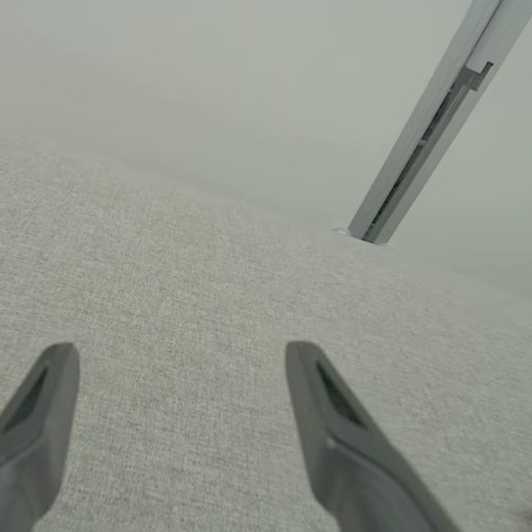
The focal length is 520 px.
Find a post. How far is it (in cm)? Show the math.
Position in the image: (451, 84)
Opposite edges: (442, 58), (486, 85)
Apparent size = sqrt((486 - 442)**2 + (85 - 58)**2) = 52 px
Real size ~ 6.8 cm
Depth = focal length * real size / apparent size = 520 * 6.8 / 52 = 68.0 cm
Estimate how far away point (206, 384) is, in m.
0.222
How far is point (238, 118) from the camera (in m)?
0.716
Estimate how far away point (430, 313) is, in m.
0.345
